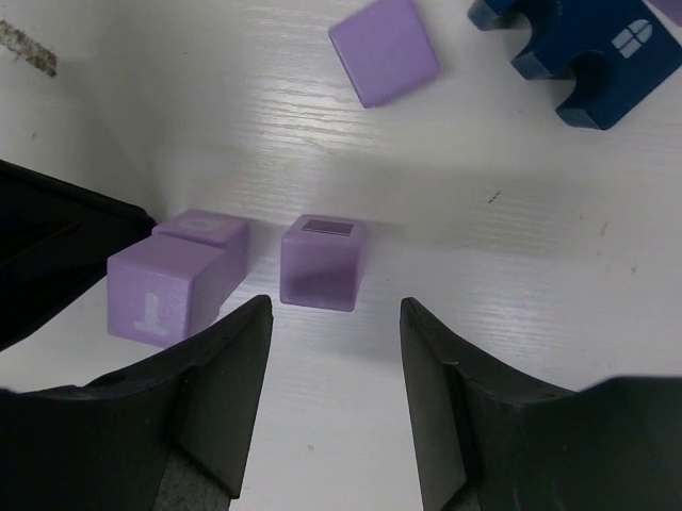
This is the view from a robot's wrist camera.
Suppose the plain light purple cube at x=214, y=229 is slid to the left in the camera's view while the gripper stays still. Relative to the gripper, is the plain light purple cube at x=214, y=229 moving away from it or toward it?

away from it

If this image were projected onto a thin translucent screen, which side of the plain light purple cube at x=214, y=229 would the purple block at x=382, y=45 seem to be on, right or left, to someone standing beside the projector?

right

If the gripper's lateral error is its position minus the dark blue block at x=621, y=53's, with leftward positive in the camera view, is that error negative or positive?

positive

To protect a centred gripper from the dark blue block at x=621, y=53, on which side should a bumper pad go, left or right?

right

